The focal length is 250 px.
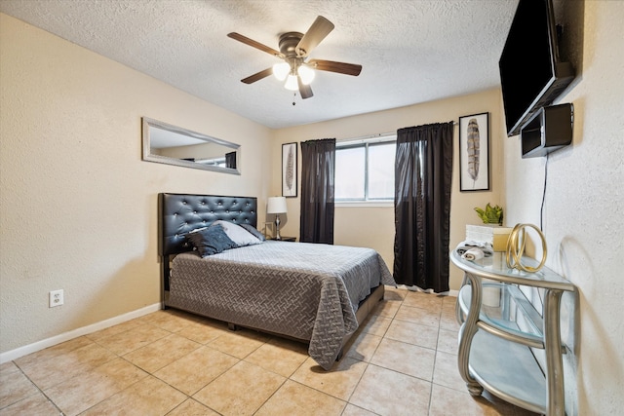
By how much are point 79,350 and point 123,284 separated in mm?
621

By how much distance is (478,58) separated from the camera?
91.7 inches

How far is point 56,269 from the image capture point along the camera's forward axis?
2.04 meters

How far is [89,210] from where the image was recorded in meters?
2.23

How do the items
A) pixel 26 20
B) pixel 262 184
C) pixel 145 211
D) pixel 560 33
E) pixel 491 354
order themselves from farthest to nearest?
pixel 262 184 → pixel 145 211 → pixel 26 20 → pixel 491 354 → pixel 560 33

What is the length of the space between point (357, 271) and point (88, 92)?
2.86 meters

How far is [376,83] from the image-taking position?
109 inches

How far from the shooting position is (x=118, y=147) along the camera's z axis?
95.3 inches

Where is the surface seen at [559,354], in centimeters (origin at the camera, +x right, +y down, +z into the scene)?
(103, 61, 105)

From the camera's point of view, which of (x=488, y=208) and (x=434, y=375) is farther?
(x=488, y=208)

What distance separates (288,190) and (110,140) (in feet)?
8.20

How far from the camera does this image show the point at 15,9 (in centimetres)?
175

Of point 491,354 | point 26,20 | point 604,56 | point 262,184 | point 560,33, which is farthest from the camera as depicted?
point 262,184

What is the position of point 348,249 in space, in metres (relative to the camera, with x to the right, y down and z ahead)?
(0.42, 0.49, 2.92)

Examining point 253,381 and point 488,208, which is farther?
point 488,208

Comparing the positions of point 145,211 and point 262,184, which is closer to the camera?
point 145,211

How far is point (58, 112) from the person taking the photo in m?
2.05

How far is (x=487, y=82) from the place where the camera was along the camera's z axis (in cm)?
278

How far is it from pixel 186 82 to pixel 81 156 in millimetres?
1277

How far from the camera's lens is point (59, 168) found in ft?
6.76

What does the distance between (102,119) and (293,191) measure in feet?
8.61

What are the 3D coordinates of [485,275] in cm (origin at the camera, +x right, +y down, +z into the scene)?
(79, 31, 114)

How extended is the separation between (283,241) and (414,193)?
1979 mm
